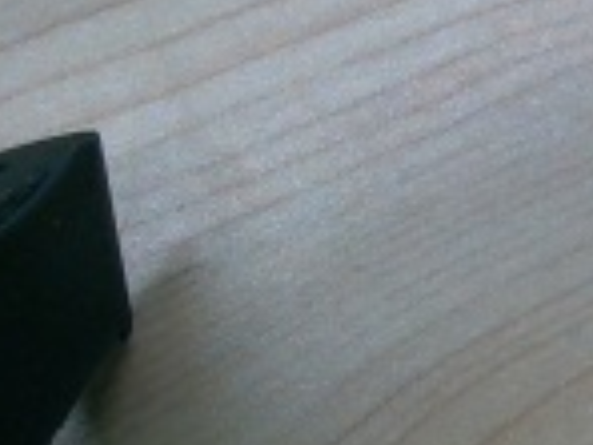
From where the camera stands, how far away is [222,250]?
0.10m

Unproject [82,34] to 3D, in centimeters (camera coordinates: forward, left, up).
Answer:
(11.5, 2.6, 2.4)

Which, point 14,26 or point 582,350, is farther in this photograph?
point 14,26

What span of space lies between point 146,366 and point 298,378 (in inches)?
0.65

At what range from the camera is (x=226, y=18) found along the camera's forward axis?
0.11m

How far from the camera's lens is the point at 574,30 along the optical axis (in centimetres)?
10.3

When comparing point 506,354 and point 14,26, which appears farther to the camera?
point 14,26

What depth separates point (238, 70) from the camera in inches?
4.32

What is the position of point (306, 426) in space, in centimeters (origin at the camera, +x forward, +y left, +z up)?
(9.4, -0.2, -2.1)

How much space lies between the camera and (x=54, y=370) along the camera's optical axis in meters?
0.08

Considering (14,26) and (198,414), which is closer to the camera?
(198,414)

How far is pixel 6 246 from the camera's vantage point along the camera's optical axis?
7.3 cm

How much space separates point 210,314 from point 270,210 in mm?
13

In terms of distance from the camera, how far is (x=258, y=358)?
0.10 m

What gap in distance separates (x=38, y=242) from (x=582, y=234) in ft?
0.18

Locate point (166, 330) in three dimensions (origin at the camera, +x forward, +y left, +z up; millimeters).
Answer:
(101, 13, -12)

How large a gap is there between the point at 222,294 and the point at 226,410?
0.042ft

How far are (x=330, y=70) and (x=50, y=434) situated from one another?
0.05 metres

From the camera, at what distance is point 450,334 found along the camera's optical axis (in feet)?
0.31

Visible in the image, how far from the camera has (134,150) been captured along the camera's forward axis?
0.11 metres

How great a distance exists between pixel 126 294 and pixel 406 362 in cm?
3.1
